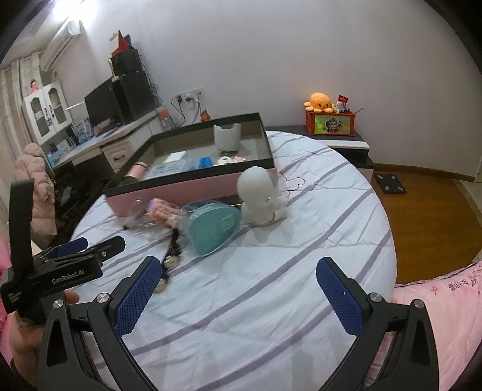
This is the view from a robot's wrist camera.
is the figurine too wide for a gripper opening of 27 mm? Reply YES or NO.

YES

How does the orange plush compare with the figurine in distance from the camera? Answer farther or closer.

Farther

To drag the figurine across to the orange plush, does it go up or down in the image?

Up

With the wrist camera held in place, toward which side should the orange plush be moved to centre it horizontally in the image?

Left

